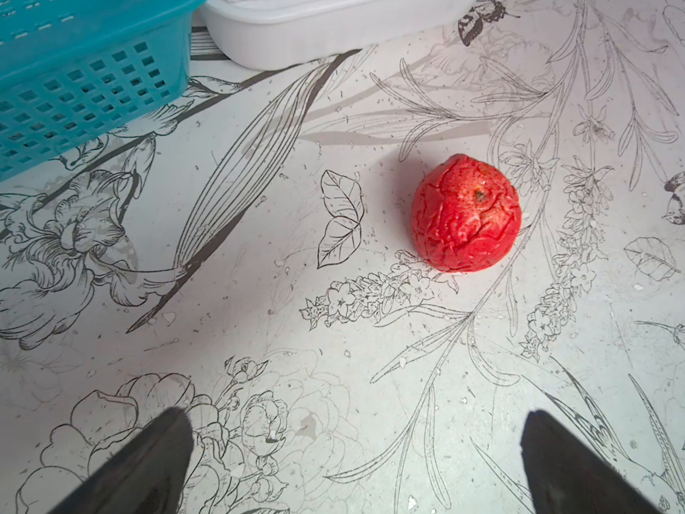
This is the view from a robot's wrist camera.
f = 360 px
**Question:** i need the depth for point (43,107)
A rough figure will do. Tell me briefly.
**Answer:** About 18 cm.

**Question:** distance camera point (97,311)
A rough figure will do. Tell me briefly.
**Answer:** About 22 cm.

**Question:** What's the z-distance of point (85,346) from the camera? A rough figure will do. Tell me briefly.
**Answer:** I'd estimate 22 cm.

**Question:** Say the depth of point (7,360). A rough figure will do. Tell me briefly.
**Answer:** Its depth is about 21 cm.

